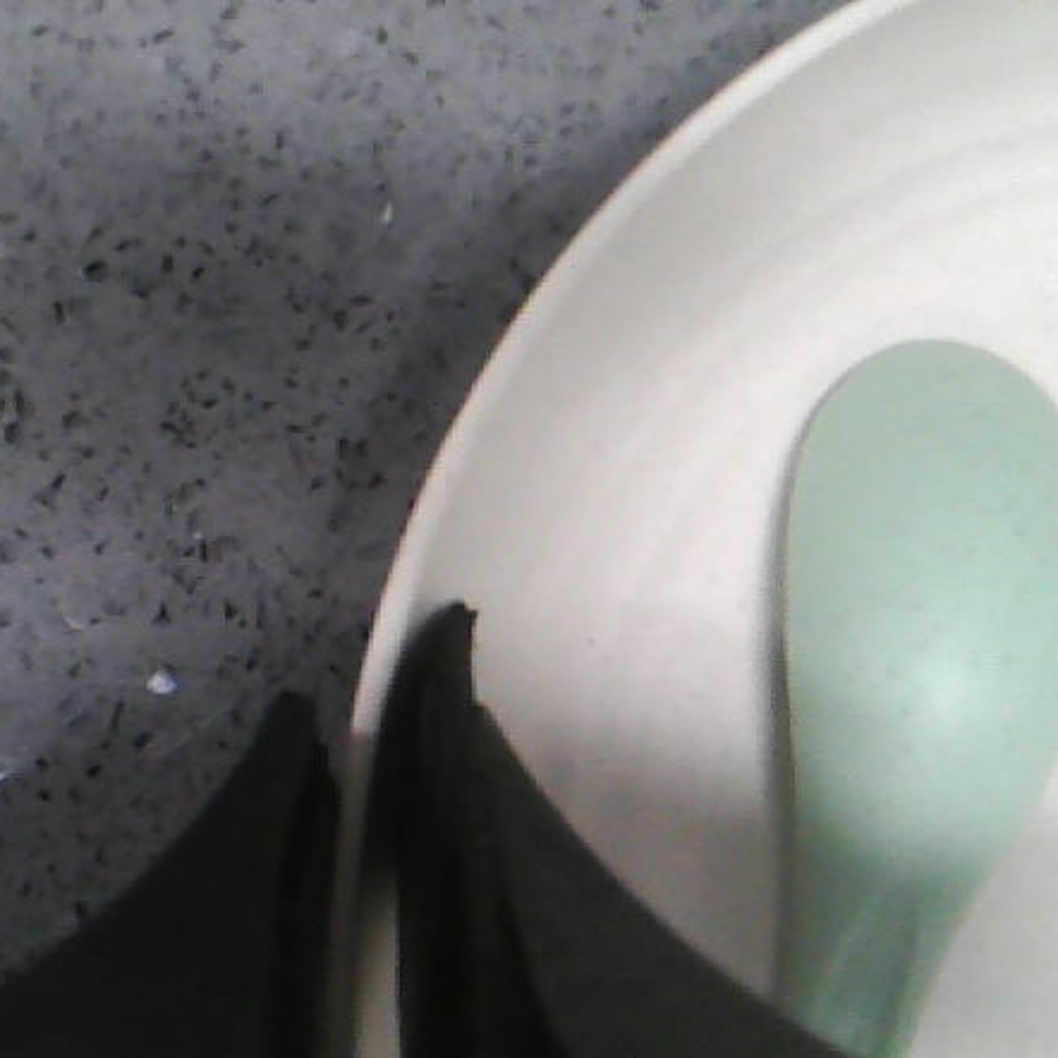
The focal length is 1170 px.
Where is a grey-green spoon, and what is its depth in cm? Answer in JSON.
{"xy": [944, 539], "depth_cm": 14.8}
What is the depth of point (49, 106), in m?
0.141
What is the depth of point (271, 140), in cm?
14.3
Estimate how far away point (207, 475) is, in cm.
14.0
